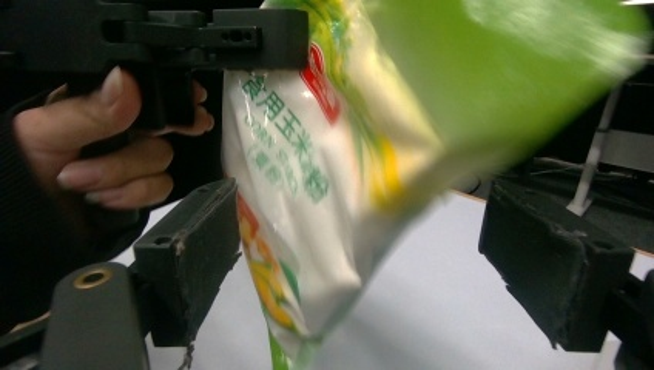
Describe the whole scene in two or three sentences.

A white and green plastic food packet with Chinese writing is in front of the camera, above a pale tabletop, with part of it blurred. At the left, a hand holds a black device near the packet's top. Black gripper jaws frame the view on both sides, and the background is dark.

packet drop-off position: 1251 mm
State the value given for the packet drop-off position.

The packet drop-off position is 1251 mm.

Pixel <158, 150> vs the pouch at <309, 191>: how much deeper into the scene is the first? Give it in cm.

4.2

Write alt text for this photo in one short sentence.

A green and white food packet with Chinese text between black gripper jaws, beside a hand holding a black device.

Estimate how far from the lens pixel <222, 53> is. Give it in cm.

14.4

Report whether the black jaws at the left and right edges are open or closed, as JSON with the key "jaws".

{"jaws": "open"}

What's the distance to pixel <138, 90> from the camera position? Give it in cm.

14.5

